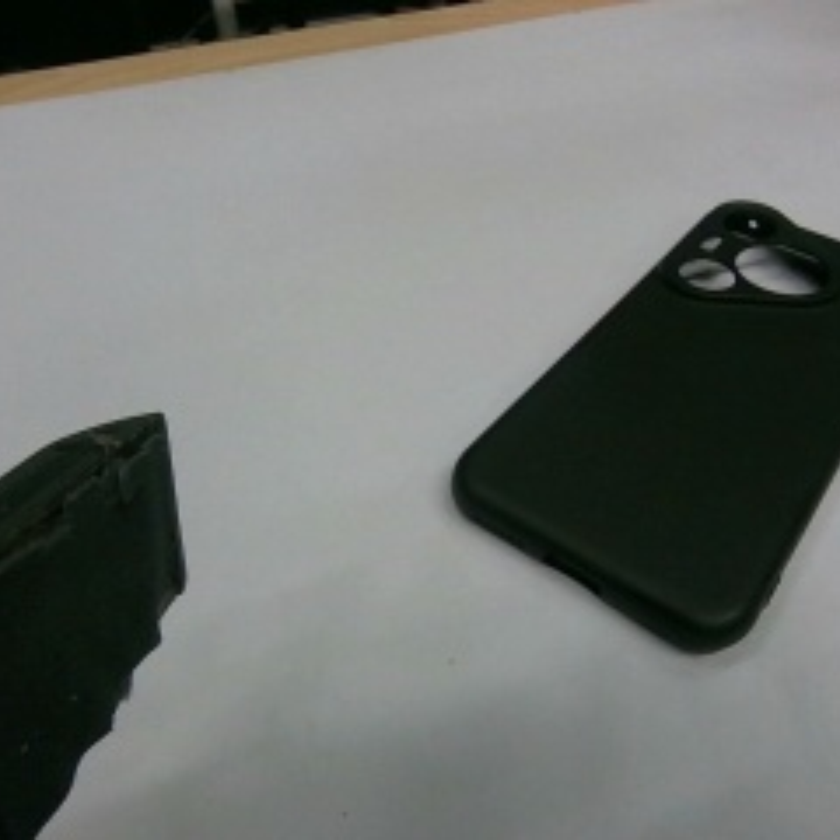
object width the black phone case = 3.0 inches
